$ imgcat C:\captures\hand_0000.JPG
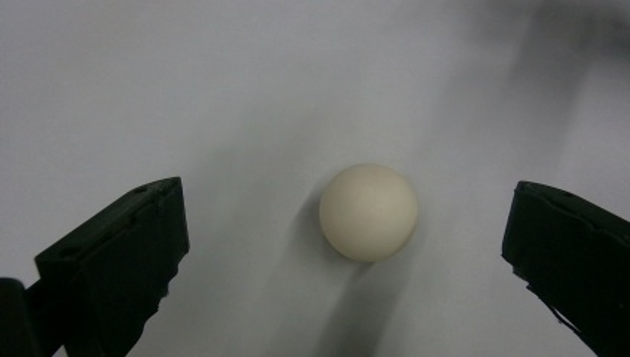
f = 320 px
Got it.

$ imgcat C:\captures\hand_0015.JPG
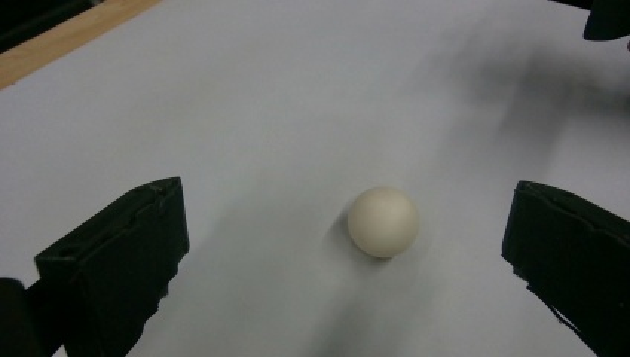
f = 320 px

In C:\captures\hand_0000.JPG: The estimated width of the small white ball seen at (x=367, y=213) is 3.9 cm.
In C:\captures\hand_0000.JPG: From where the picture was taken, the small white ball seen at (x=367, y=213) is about 11.9 cm away.
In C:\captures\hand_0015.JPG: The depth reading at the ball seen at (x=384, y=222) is 17.1 cm.
